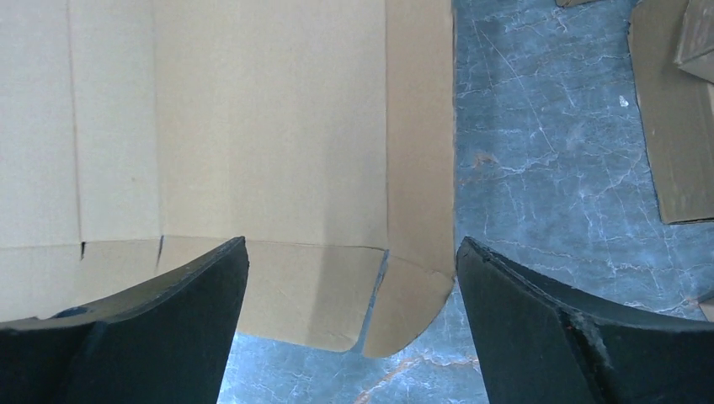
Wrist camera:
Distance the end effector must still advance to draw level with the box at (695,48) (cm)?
approximately 13.3 centimetres
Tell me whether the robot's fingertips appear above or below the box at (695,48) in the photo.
below
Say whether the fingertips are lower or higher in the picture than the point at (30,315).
higher
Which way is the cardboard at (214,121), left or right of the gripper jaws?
left
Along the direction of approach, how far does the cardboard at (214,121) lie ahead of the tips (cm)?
approximately 12.3 centimetres
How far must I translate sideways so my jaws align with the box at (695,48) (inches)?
8.3 inches to the right
